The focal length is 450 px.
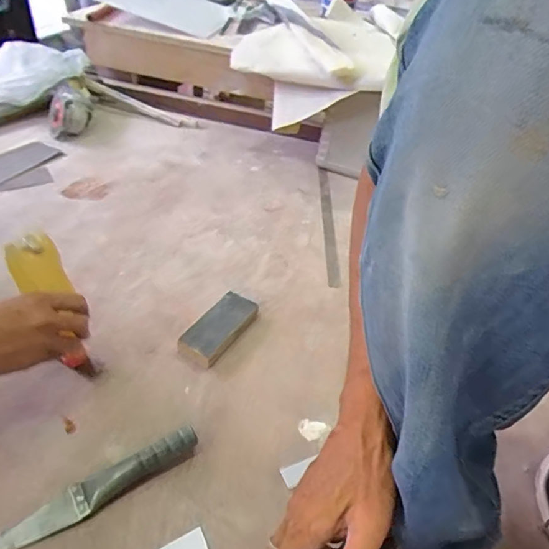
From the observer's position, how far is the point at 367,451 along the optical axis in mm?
323

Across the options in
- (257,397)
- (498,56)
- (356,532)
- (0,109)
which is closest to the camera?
(498,56)

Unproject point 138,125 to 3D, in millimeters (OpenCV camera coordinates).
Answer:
(-339, -371, 1130)

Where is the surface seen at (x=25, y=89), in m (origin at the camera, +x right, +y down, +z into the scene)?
(-0.617, -0.458, 1.113)

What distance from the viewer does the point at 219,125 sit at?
45.93 inches

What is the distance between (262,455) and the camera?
0.518 metres

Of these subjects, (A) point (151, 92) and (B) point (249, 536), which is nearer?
(B) point (249, 536)

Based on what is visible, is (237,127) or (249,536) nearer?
(249,536)

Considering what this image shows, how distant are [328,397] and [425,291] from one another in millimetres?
419

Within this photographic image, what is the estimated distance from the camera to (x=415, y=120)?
6.69 inches

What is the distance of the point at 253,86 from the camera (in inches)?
46.91

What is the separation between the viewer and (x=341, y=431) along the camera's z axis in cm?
34.4

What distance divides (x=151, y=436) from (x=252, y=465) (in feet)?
0.400

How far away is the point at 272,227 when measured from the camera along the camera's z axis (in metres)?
0.864

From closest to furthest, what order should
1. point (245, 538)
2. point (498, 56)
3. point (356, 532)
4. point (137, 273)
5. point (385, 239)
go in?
1. point (498, 56)
2. point (385, 239)
3. point (356, 532)
4. point (245, 538)
5. point (137, 273)

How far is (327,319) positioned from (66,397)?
1.221 feet

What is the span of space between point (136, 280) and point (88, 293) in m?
0.073

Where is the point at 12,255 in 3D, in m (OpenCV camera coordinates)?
(-0.267, -0.019, 0.458)

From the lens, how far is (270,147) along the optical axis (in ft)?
3.659

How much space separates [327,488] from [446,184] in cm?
23.9

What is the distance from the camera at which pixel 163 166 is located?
1.002m

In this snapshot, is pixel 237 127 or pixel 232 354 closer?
pixel 232 354

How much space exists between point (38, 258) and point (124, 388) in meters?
0.192
